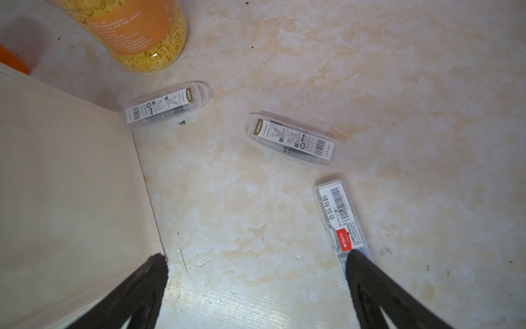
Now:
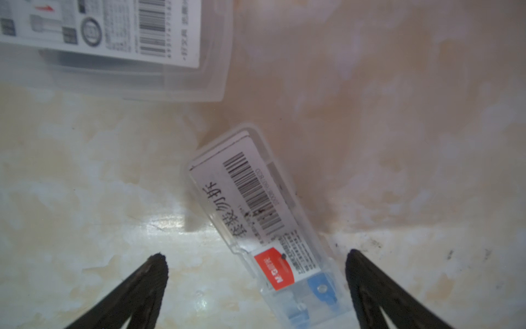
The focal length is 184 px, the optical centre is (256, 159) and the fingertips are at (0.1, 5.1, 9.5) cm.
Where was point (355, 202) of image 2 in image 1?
[377, 225]
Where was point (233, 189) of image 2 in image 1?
[332, 199]
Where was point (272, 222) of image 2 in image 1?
[345, 216]
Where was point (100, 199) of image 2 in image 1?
[270, 197]
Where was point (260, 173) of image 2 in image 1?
[343, 196]
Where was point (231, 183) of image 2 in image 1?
[332, 197]
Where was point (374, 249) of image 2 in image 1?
[388, 254]
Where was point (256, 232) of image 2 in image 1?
[338, 219]
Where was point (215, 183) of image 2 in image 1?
[326, 195]
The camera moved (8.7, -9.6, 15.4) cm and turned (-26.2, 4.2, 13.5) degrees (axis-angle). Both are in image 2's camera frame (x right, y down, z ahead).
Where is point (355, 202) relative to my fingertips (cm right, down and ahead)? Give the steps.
In image 1: (377, 225)
Lens distortion: small, but non-square pixels can throw off triangulation
Depth by eye: about 10.6 cm
Right of the camera: about 5.7 cm
Down from the camera: about 2.3 cm
Offset = (right, down, depth) - fingertips = (5.7, 2.3, 10.6) - (0.1, 5.1, 9.5) = (5.6, -2.8, 1.1) cm
Between the fingers? no
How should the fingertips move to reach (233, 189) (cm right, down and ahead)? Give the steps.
In image 1: (332, 199)
Lens distortion: small
Without the rotation = (332, 199) rotated by (26.2, -4.2, -13.5) degrees = (316, 97)
Disparity in y = 97 - 189 = -92 px
Pixels from centre = 97 - 159 = -62 px
Depth = (focal length * move down - pixels from centre * move ahead) / disparity = (184 * (-9.6) - (-62) * 15.4) / (-92) = (-1766.4 - (-954.8)) / (-92) = -811.6 / (-92) = 8.8 cm
Right of the camera = (x - centre x) * depth / focal length = (233 - 256) * 8.8 / 184 = -1.1 cm
Down from the camera = (y - centre y) * depth / focal length = (189 - 159) * 8.8 / 184 = 1.4 cm
Offset = (right, down, depth) - fingertips = (-1.1, 1.4, 8.8) - (0.1, 5.1, 9.5) = (-1.2, -3.7, -0.7) cm
Between the fingers? no
